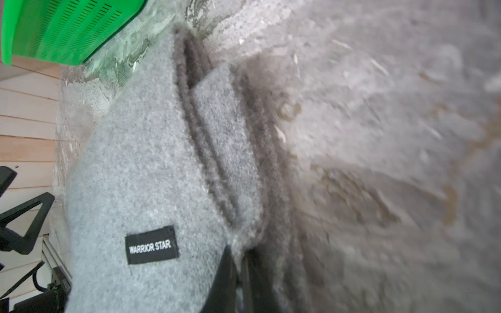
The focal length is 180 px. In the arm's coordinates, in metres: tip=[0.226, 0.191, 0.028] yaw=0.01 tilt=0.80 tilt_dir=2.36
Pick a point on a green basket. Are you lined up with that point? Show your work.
Green basket: pixel (53, 30)
Spot straight below the gripper: (261, 242)
Gap right in the picture ≈ -0.277 m
Gap up in the picture ≈ 0.211 m
Picture right, in the arm's axes = (cos(yaw), sin(yaw)) = (cos(0.01), sin(0.01)) = (1.000, 0.010)
Picture up, in the arm's axes = (-sin(yaw), cos(yaw)) = (-0.010, 1.000)
Move = gap right * picture right + gap up * picture up = -0.277 * (1.000, 0.010) + 0.211 * (-0.010, 1.000) = (-0.279, 0.208) m
Goal = tip + move = (0.226, 0.191) + (-0.279, 0.208) = (-0.053, 0.399) m
Length of the move = sqrt((-0.279)^2 + 0.208^2) = 0.348 m
Lined up (within 0.02 m)? 0.348 >= 0.02, so no
